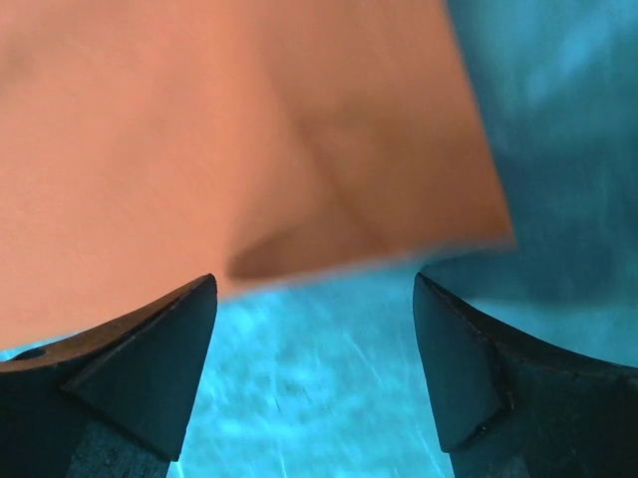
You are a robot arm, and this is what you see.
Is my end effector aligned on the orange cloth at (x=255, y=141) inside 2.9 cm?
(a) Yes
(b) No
(b)
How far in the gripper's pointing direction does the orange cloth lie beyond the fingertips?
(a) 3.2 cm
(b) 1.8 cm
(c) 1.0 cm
(a)
